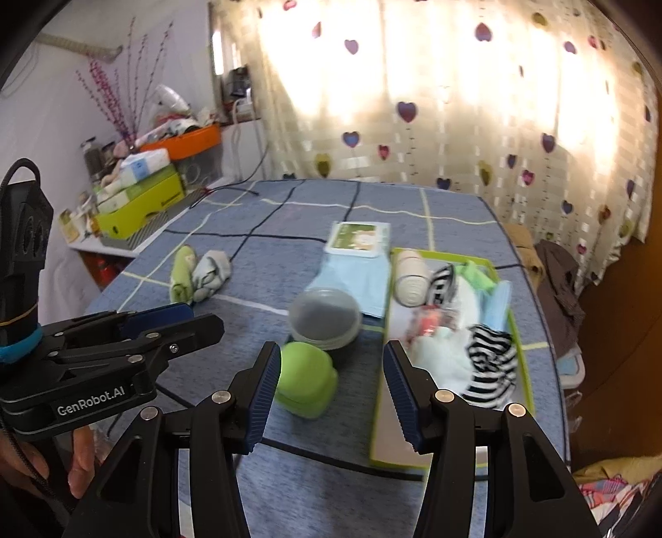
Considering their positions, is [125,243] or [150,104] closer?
[125,243]

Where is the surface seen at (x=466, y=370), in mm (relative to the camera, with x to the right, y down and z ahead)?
(129, 84, 207)

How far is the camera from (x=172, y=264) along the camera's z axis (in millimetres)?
425

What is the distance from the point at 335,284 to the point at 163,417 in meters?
0.233

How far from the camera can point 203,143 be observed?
0.670m

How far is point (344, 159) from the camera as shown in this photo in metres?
0.641

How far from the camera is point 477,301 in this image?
278mm

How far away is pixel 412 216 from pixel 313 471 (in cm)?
47.7

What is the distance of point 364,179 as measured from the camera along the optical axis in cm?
66.6

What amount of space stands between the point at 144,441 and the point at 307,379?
14.9cm

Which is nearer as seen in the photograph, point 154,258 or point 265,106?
point 154,258

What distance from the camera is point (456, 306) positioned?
0.885 feet

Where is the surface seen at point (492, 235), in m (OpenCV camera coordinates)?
(0.320, -0.090, 0.422)

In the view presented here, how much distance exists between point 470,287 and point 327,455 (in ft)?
0.843

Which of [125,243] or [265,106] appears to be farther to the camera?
[265,106]

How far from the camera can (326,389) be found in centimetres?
19.4

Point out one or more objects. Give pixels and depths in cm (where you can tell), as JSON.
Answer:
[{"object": "lime cap", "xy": [306, 381], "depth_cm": 18.9}, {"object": "clear round lid", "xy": [325, 317]}]

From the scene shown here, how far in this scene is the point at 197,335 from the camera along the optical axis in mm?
132
